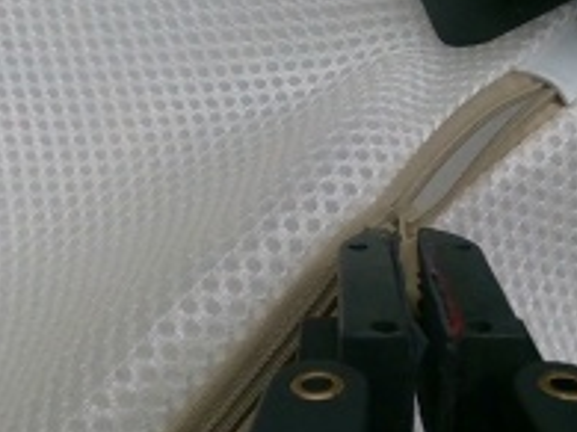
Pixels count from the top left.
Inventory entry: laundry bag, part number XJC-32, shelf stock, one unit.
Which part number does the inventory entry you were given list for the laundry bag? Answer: The laundry bag's part number is XJC-32.
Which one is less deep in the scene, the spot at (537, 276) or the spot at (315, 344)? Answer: the spot at (315, 344)
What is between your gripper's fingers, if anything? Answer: Part of the zipper, apparently its pull.
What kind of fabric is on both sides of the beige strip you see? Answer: Mesh
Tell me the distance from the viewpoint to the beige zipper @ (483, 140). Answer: 15.5 cm
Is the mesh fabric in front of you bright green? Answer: No, the mesh is white.
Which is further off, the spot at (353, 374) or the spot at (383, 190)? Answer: the spot at (383, 190)
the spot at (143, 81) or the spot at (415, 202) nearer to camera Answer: the spot at (415, 202)
